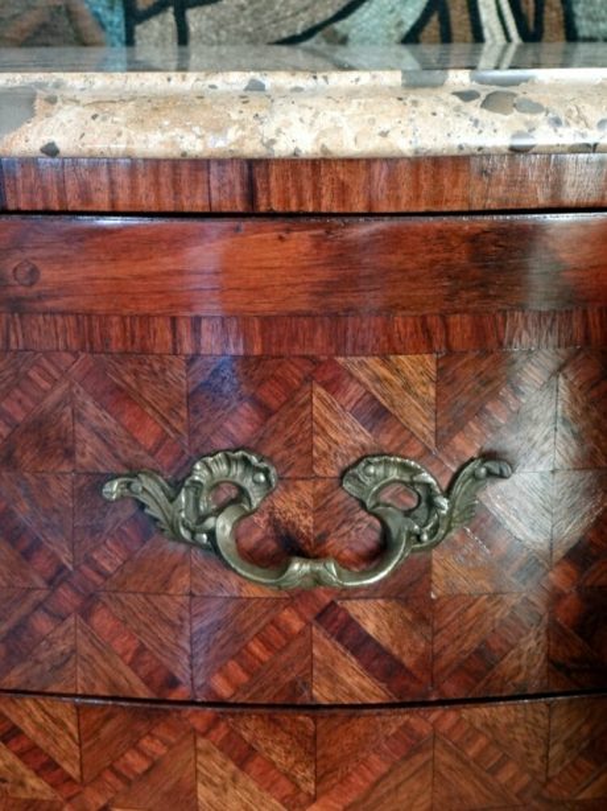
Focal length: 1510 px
1. Give me the range from the camera to the gilt metal hardware.
(a) 1.663 m
(b) 0.980 m
(c) 0.577 m
(d) 2.822 m
c
2. I need to know if the spot at pixel column 227, row 107 is closer than 0.8 m to the camera.
(a) No
(b) Yes
b
3. I want to know how far the spot at pixel column 188, row 412 is from the camera.
(a) 1.172 m
(b) 0.575 m
(c) 0.282 m
b
4. what is distance of the spot at pixel column 277, row 254 to the camera
(a) 0.781 m
(b) 0.553 m
b
5. How far apart, point to point, are the gilt metal hardware seen at column 261, row 478 and the spot at pixel column 371, row 215?
(a) 0.108 m
(b) 0.204 m
a
6. How far back from the lens is the spot at pixel column 371, row 215?
(a) 0.226 m
(b) 0.551 m
(c) 0.353 m
b
7. dist the spot at pixel column 227, row 107 to the spot at pixel column 277, row 254?
(a) 0.030 m
(b) 0.056 m
(c) 0.196 m
(d) 0.105 m
b
